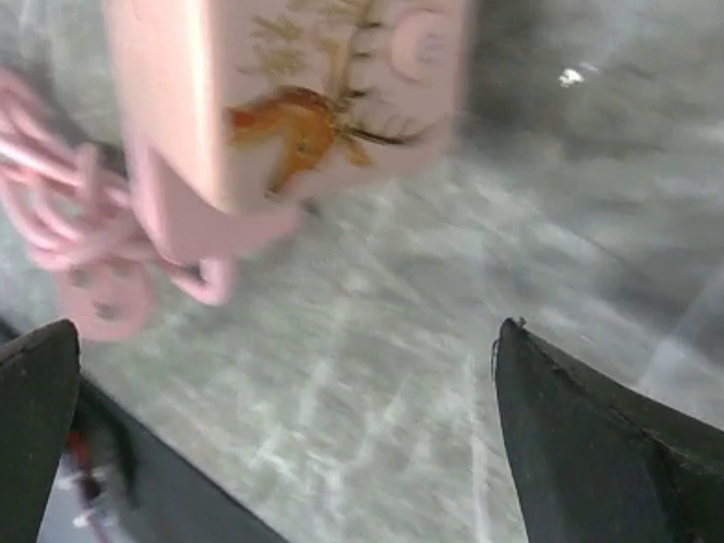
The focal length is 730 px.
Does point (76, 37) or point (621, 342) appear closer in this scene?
point (621, 342)

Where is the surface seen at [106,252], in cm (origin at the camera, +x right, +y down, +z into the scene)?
(-9.4, -0.7, 26.0)

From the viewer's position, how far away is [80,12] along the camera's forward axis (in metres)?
0.273

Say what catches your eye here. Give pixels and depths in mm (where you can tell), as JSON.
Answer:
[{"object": "pink cable", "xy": [21, 165]}, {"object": "pink cube", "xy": [287, 34], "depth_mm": 118}]

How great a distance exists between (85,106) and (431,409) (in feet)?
0.639

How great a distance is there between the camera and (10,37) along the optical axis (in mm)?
327

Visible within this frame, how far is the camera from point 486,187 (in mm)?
172

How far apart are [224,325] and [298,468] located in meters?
0.065

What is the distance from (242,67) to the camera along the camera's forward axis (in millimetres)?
117

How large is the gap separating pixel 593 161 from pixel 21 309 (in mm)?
446

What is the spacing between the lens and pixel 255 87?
0.393 feet

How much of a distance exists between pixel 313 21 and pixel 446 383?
0.121 meters

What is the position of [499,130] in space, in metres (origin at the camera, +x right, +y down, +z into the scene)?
(0.030, -0.032, 0.163)

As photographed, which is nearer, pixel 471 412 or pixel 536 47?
pixel 536 47

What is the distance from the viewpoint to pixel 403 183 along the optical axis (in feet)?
0.625

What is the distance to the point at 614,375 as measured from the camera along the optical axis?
16.9cm

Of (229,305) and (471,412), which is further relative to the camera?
(229,305)

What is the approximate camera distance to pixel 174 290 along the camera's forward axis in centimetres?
31.0
